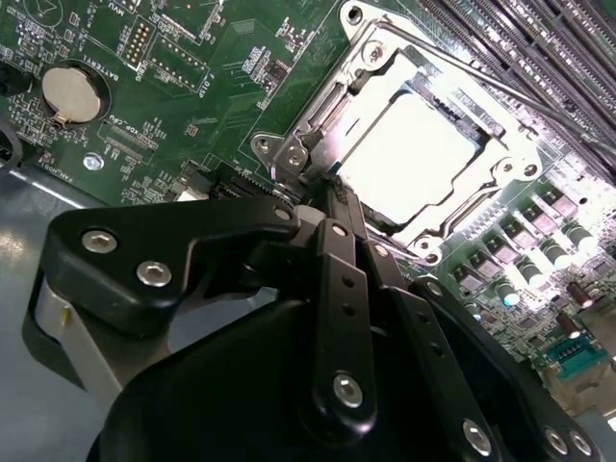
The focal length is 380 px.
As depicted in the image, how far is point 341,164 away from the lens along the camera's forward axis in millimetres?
147

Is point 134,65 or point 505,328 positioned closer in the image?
point 134,65

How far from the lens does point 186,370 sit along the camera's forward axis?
0.06 metres

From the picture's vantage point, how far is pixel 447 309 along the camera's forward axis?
0.369 feet

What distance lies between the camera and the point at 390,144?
14.2cm

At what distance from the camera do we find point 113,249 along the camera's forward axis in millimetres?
75

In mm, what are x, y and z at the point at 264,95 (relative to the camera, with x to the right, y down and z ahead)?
(-16, -49, 141)

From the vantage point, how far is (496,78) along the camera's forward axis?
13.5 cm

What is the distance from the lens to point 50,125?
14.7 cm

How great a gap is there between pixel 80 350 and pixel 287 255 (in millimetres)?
57

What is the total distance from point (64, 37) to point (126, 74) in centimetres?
2.2

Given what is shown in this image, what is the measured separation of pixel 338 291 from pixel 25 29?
0.455 ft

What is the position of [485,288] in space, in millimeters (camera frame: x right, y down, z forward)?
(90, 30, 192)

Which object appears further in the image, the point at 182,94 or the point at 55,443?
the point at 55,443

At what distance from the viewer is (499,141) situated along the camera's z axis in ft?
0.47

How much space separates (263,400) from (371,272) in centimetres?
5.8

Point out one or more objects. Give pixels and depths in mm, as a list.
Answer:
- green motherboard [193,58]: 134 mm
- coin battery [72,91]: 134 mm
- cpu [414,155]: 145 mm

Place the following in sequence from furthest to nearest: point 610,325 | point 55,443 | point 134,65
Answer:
point 55,443
point 610,325
point 134,65
